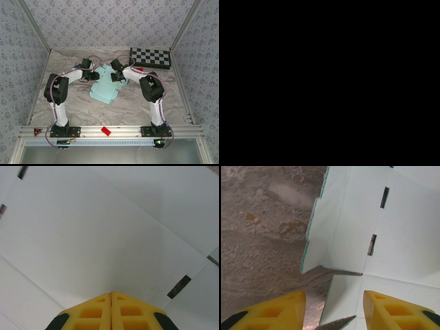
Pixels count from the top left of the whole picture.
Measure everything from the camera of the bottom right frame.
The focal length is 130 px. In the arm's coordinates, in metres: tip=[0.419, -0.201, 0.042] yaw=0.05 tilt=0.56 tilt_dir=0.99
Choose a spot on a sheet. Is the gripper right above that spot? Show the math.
Sheet: at (406, 234)
Spot straight below the gripper: (325, 289)
Error right in the picture ≈ 0.089 m
Error up in the picture ≈ 0.050 m
Picture right, in the arm's axes = (cos(yaw), sin(yaw)) = (cos(0.05), sin(0.05)) = (0.999, 0.050)
Picture up, in the arm's axes = (-sin(yaw), cos(yaw)) = (-0.050, 0.999)
Move = error right × picture right + error up × picture up = 0.089 × (0.999, 0.050) + 0.050 × (-0.050, 0.999) = (0.086, 0.054) m
New position = tip + move = (0.419, -0.201) + (0.086, 0.054) = (0.505, -0.147) m
Distance to move = √(0.086² + 0.054²) = 0.102 m
Lined up (within 0.02 m)? 0.102 ≥ 0.02, so no
